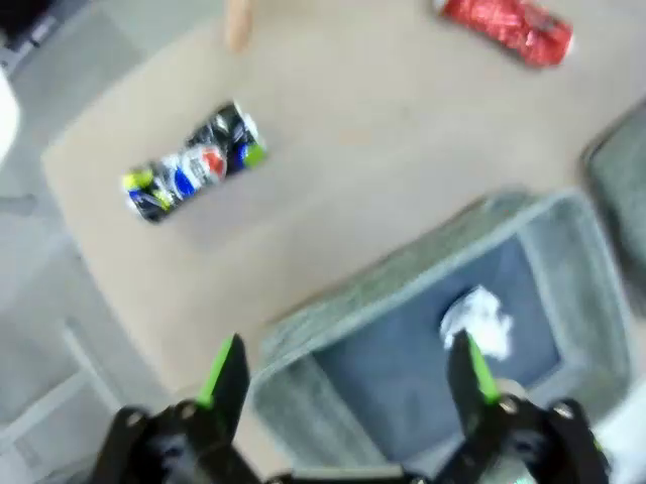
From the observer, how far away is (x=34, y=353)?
125.7 centimetres

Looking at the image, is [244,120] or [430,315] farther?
[430,315]

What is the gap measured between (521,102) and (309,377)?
1.022 feet

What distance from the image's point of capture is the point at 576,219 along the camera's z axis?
0.233 m

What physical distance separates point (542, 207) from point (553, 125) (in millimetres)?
135

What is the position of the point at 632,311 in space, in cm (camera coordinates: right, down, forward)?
(34.5, 7.2, 30.6)

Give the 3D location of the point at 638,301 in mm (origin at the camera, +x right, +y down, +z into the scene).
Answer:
(344, 60, 295)

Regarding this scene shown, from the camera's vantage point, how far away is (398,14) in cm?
27.8

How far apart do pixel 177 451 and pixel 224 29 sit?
322 millimetres

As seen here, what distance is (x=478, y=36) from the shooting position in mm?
279

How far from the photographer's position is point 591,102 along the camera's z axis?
0.928ft

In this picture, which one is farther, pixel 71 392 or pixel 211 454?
pixel 71 392

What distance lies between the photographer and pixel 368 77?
0.284 meters

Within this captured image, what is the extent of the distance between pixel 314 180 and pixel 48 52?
170.4 centimetres

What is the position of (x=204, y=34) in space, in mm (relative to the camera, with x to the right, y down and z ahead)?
(-111, -193, 279)

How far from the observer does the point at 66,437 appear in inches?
49.54

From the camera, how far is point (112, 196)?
291mm

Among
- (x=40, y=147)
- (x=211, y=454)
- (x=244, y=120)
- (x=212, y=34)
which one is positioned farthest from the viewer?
(x=40, y=147)

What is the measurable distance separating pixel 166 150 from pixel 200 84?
2.57 inches

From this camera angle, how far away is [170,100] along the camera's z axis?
0.284 metres

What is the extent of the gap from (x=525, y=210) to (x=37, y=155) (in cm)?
168.9

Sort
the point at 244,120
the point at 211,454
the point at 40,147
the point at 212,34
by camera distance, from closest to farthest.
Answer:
the point at 211,454, the point at 244,120, the point at 212,34, the point at 40,147

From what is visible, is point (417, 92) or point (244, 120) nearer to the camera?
point (244, 120)
